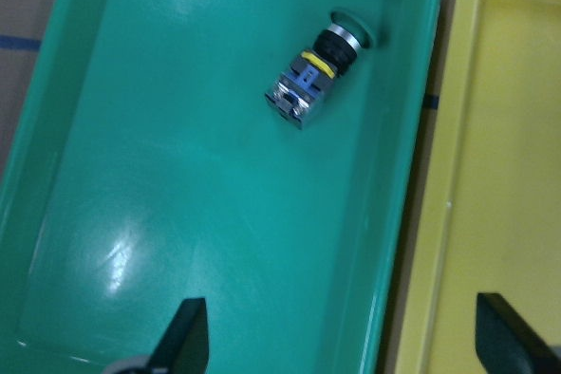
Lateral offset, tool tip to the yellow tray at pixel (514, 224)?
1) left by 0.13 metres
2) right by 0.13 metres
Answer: 2
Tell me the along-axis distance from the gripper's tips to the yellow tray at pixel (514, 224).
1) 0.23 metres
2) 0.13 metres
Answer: 2
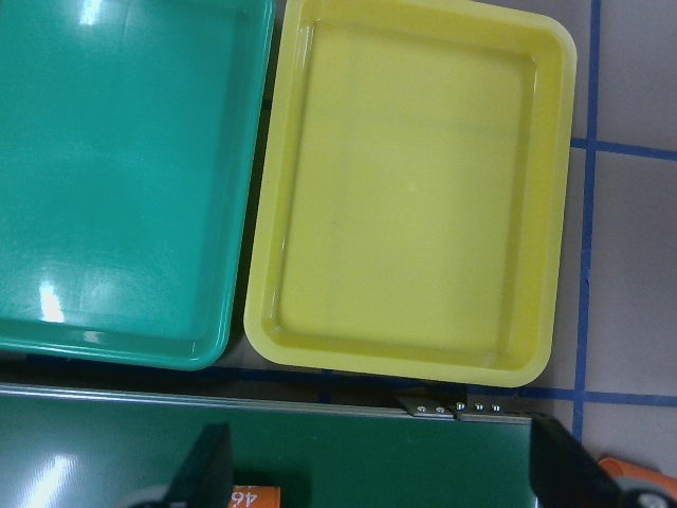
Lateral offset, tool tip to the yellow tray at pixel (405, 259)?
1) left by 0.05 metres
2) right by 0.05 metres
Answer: 2
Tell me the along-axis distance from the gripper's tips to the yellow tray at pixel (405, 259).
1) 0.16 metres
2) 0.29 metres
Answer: 2
